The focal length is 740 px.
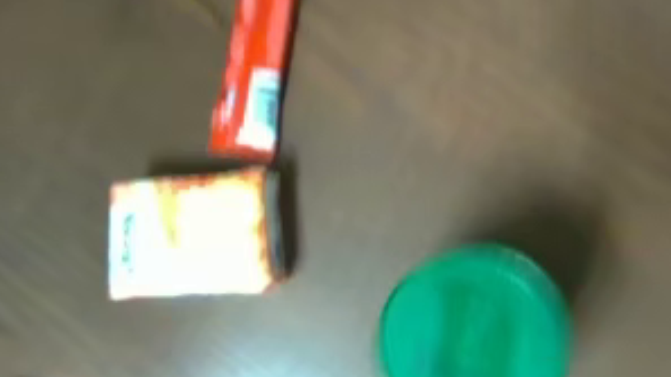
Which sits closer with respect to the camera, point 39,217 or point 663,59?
point 663,59

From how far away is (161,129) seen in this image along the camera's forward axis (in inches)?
14.65

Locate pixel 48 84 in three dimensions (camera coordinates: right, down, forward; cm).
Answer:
(-14.8, -5.4, 38.9)

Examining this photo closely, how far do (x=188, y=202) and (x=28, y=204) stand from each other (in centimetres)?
10.4

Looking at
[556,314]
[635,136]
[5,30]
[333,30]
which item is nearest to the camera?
[556,314]

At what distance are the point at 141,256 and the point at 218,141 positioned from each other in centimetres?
6.6

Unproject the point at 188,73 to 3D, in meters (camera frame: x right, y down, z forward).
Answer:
(-0.073, -0.058, 0.374)

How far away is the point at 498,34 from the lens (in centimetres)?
34.7

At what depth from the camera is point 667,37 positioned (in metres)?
0.331

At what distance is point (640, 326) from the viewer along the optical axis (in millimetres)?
313

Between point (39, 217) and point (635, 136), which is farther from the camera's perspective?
point (39, 217)

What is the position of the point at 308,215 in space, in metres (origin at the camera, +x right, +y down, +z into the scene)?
(-0.012, 0.013, 0.350)

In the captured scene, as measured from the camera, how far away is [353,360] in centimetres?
33.5

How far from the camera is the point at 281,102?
0.360m

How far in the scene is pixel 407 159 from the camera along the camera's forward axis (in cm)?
34.5

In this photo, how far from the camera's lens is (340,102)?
1.169 ft

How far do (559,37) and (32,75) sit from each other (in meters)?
0.269

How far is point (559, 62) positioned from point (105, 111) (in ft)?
0.744

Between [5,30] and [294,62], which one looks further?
[5,30]

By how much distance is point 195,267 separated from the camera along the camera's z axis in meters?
0.324

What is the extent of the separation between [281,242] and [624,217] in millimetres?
157

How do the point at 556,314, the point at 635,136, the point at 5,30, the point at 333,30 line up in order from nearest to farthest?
the point at 556,314 → the point at 635,136 → the point at 333,30 → the point at 5,30

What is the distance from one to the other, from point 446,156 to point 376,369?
103mm
